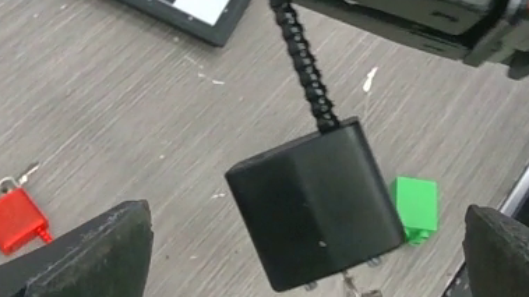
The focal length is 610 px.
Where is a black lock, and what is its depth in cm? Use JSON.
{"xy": [310, 195], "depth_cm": 13.2}
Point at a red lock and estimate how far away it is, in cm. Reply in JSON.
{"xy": [14, 223], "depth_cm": 38.6}
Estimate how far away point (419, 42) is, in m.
0.14
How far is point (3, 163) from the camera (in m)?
0.42
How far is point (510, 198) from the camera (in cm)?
50.6
